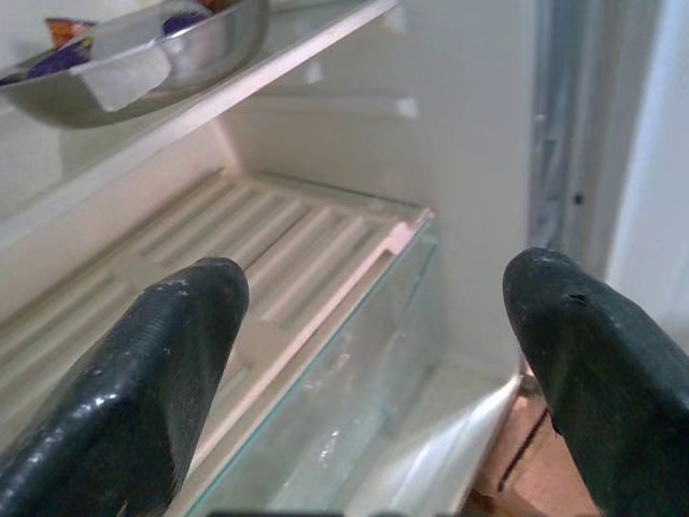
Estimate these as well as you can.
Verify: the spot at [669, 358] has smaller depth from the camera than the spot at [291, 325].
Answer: yes
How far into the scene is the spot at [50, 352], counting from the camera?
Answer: roughly 0.330 m
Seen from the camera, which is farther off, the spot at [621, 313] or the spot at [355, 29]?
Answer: the spot at [355, 29]
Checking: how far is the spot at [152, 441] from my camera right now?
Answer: roughly 0.063 m
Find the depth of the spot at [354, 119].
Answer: roughly 0.369 m
